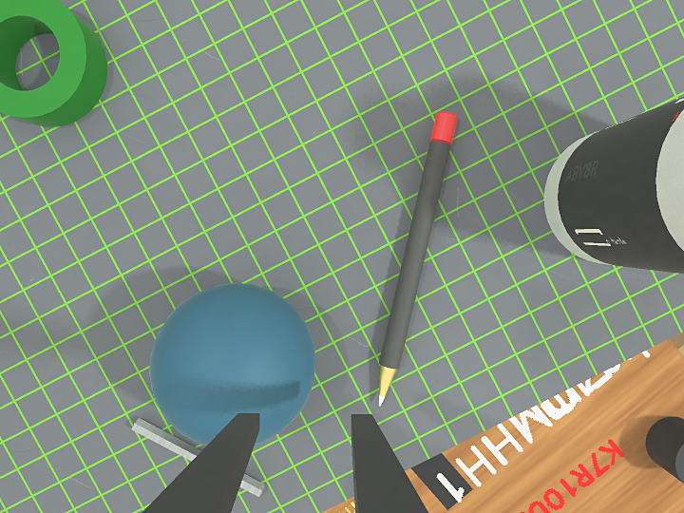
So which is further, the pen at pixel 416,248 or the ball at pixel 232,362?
The pen.
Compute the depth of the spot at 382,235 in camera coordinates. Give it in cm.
Approx. 23.3 cm.
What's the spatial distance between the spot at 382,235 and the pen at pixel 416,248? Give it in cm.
Approx. 1.9 cm.
